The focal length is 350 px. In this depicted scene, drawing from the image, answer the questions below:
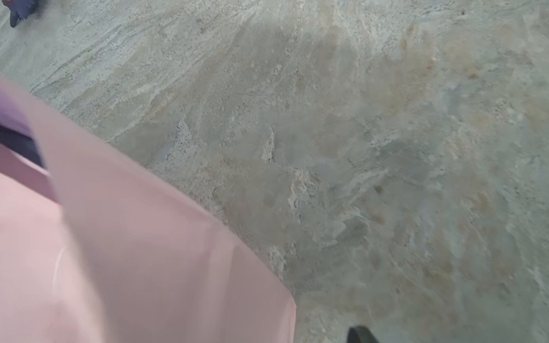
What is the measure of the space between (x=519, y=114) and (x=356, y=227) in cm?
11.8

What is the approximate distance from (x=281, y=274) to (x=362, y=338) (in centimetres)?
13.6

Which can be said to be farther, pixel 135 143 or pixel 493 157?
pixel 135 143

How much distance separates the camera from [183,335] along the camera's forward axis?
9.7 cm

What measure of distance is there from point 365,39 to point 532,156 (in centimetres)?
13.0

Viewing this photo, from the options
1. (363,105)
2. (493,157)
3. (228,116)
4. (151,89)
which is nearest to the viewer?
(493,157)

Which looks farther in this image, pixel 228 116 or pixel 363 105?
pixel 228 116

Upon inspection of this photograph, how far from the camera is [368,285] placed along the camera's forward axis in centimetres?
20.8

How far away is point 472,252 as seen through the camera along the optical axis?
200 millimetres

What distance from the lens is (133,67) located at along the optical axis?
327 mm

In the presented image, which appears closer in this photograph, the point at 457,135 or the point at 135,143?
the point at 457,135

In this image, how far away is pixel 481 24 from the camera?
0.797ft

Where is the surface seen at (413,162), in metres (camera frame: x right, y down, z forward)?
(0.087, -0.006, 0.225)

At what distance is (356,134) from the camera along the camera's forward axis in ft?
0.791

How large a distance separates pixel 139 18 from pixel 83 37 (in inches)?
2.77

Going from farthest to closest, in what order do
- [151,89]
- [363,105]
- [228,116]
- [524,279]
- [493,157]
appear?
1. [151,89]
2. [228,116]
3. [363,105]
4. [493,157]
5. [524,279]

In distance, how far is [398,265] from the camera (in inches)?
8.17

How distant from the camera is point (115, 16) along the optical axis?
36.2 centimetres

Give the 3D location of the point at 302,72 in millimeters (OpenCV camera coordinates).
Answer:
(21, -72, 271)

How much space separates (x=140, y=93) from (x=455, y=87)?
0.835 ft

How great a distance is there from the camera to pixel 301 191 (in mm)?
238

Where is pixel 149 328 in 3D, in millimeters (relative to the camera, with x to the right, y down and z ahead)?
(-31, 36, 88)

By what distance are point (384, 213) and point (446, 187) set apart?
0.039 meters
